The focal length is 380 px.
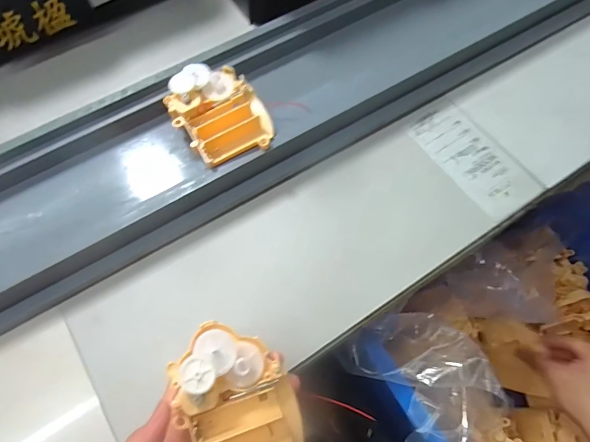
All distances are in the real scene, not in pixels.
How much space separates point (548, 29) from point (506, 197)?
0.212 m

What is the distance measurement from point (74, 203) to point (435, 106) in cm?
36.7

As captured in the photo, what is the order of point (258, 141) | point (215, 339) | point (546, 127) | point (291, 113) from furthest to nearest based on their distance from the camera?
1. point (546, 127)
2. point (291, 113)
3. point (258, 141)
4. point (215, 339)

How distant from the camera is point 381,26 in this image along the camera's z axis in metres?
0.403

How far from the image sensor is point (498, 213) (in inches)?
13.45

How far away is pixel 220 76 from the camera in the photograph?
0.325 metres

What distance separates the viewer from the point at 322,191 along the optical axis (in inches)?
13.71

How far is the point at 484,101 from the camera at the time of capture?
0.394m

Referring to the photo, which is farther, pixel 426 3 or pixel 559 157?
pixel 426 3

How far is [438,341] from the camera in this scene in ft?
1.100

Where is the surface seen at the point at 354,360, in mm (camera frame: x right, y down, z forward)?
(50, 121, 333)

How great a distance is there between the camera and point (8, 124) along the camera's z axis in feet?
1.197

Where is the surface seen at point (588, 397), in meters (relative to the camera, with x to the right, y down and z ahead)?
(0.284, 0.173, 0.401)

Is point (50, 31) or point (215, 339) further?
point (50, 31)

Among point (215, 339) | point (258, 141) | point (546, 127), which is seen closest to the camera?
point (215, 339)

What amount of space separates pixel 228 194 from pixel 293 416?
17.4cm

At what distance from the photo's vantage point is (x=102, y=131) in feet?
1.070

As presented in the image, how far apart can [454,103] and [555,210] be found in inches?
10.10

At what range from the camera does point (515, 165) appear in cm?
36.4

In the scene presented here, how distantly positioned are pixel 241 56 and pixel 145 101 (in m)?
0.101

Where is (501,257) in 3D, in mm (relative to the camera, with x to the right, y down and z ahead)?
(284, 50, 557)

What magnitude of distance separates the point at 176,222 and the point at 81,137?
118 mm

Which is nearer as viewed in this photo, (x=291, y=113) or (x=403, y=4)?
(x=291, y=113)
